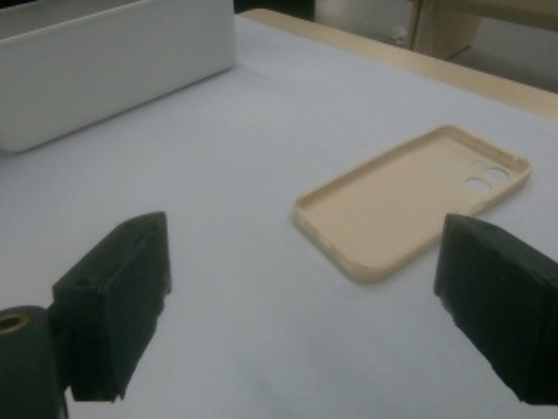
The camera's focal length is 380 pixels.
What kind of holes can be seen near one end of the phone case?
Round cutouts
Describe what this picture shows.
A beige phone case lies on a white surface between two dark gripper fingers, with part of a white container at the upper left.
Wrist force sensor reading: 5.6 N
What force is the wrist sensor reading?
The wrist force sensor reads 5.6 N.
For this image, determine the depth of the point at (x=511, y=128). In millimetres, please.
approximately 333 mm
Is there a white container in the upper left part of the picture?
Yes, there is a white container in the upper left.
